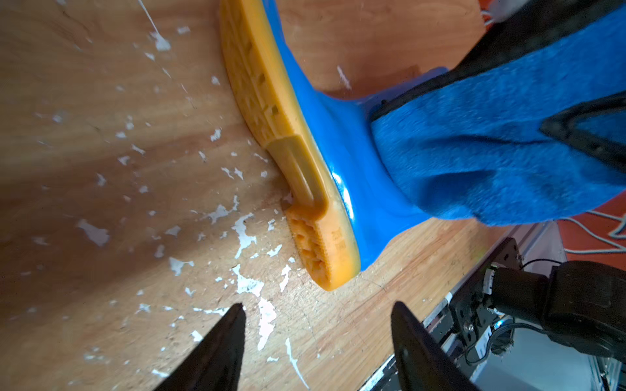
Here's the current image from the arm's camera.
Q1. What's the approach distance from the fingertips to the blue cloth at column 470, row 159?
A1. roughly 9.2 cm

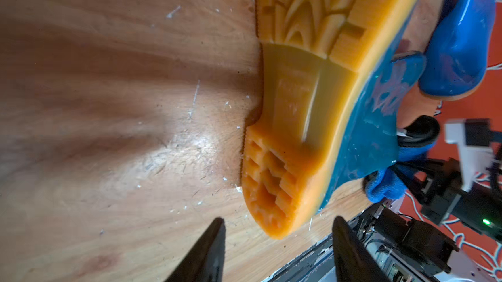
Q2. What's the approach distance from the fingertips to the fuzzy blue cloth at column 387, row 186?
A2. roughly 20.4 cm

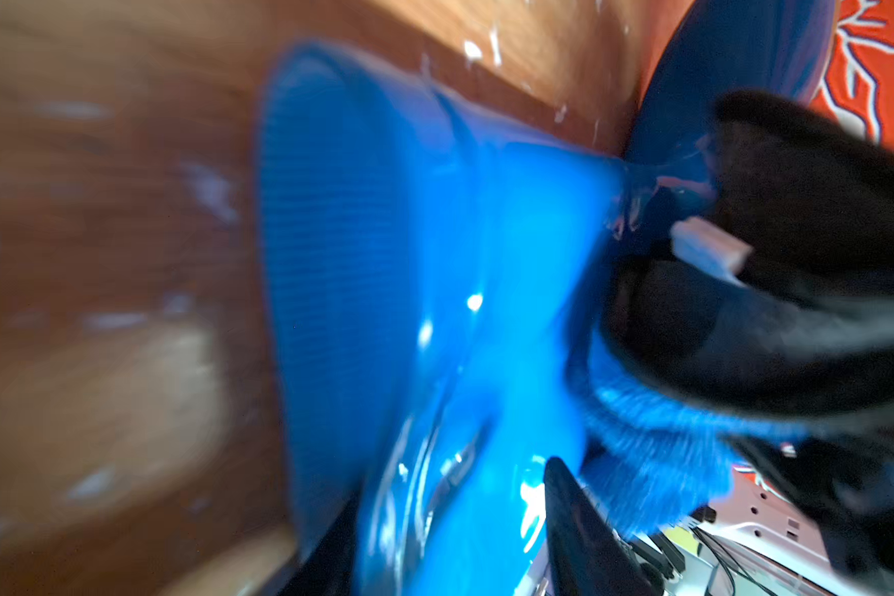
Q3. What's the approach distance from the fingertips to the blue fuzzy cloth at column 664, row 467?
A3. roughly 2.5 cm

